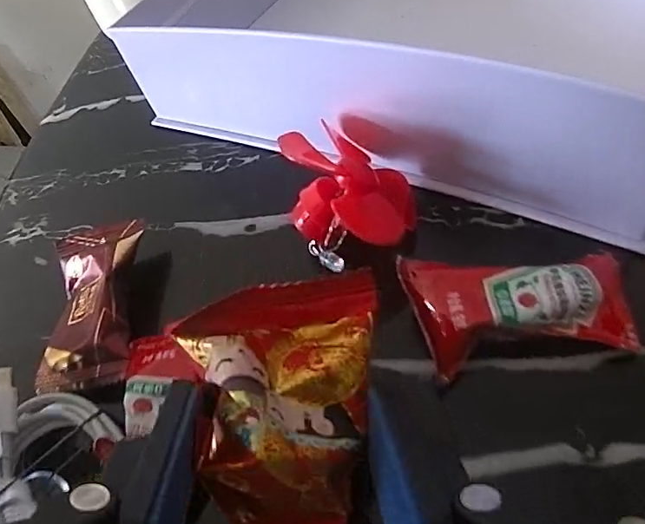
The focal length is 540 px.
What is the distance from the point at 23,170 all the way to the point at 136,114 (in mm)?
74

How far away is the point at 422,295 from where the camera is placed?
14.6 centimetres

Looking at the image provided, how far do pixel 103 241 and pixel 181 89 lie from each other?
7.3 cm

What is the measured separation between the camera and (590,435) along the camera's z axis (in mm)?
125

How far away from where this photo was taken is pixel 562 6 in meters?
0.23

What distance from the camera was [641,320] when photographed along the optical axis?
0.454 ft

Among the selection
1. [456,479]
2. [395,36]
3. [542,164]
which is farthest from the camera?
[395,36]

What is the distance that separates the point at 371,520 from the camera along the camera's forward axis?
0.13 m

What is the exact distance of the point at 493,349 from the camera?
14.6cm

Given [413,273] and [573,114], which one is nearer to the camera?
[573,114]

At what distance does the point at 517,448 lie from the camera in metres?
0.13

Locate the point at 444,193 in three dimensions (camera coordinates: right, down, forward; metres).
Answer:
(0.042, -0.024, 0.181)

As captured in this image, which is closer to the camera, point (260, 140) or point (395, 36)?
point (260, 140)

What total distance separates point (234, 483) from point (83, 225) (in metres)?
0.16

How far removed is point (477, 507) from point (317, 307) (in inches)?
2.33

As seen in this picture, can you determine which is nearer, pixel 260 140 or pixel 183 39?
pixel 183 39

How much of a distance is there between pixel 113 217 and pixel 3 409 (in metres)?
0.10

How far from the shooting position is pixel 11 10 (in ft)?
2.05

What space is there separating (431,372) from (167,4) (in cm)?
19.7

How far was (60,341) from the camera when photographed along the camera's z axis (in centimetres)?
17.2

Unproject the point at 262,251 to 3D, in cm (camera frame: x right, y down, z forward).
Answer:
(-2.1, -0.4, 18.6)

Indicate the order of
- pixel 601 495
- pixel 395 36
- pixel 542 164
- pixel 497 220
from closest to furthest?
pixel 601 495 → pixel 542 164 → pixel 497 220 → pixel 395 36

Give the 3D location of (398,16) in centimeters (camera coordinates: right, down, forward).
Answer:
(4.0, -12.3, 24.7)
